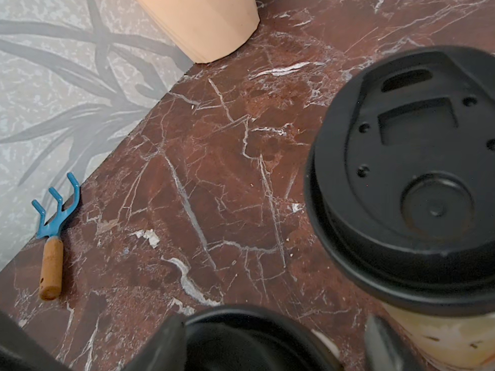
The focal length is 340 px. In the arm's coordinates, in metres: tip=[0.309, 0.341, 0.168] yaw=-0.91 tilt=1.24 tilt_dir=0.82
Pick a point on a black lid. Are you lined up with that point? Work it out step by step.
Black lid: at (452, 179)
Going straight down, the gripper lands at: (281, 335)
Error right in the image ≈ 0.057 m
Error up in the image ≈ 0.031 m
Image right, in the arm's axes = (cos(yaw), sin(yaw)) = (cos(-0.91), sin(-0.91)) = (0.614, -0.790)
Image up, in the arm's axes = (-sin(yaw), cos(yaw)) = (0.790, 0.614)
Move = error right × image right + error up × image up = 0.057 × (0.614, -0.790) + 0.031 × (0.790, 0.614) = (0.059, -0.026) m
Goal = tip + move = (0.309, 0.341) + (0.059, -0.026) = (0.368, 0.315) m
Length of the move = √(0.059² + (-0.026)²) = 0.064 m
Lined up (within 0.02 m)? 0.064 ≥ 0.02, so no
